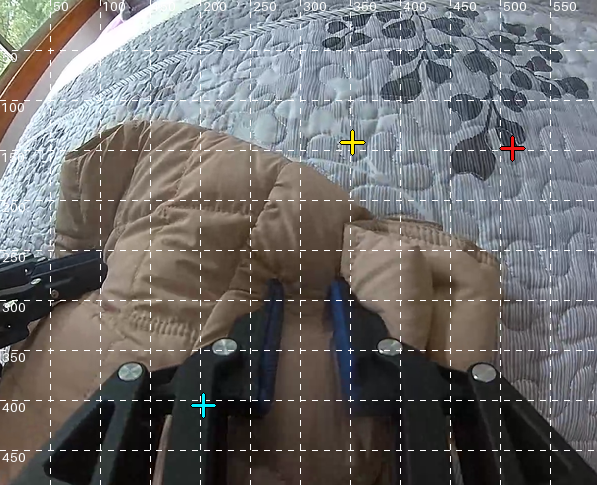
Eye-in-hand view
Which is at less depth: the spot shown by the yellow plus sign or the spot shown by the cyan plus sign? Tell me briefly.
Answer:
The spot shown by the cyan plus sign is closest.
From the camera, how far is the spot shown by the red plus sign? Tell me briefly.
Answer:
Depth: 13.0 centimeters.
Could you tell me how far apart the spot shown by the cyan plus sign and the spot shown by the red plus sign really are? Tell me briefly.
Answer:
My estimate is 17.4 centimeters.
